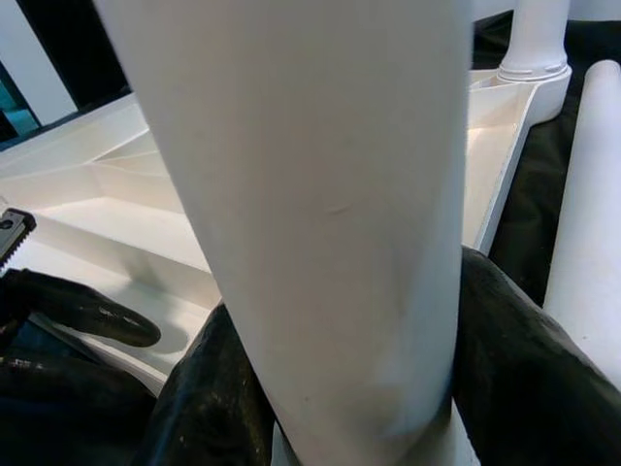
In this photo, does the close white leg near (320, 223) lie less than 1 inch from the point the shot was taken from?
nope

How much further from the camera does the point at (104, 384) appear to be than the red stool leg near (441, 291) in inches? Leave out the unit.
no red stool leg in view

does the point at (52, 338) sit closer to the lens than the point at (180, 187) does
nope

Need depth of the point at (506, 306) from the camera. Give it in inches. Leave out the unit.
2.5

